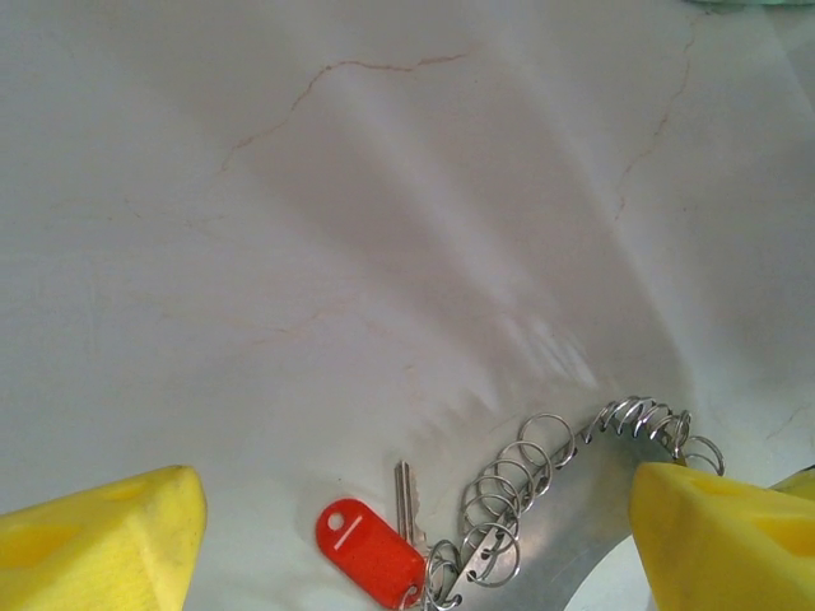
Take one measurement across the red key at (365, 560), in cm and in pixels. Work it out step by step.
True size: about 2.2 cm
Endpoints: (350, 578), (393, 529)
Size in the image = sqrt((393 - 350)^2 + (578 - 529)^2) = 65 px
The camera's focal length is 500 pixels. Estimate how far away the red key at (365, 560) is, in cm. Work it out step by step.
Depth = focal length * true size / size in the image = 500 * 2.2 / 65 = 16.9 cm
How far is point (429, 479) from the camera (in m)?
0.198
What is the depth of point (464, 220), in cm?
22.1
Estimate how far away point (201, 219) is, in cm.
18.2
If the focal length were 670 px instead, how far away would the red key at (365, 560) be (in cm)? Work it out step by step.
Depth = focal length * true size / size in the image = 670 * 2.2 / 65 = 22.7 cm
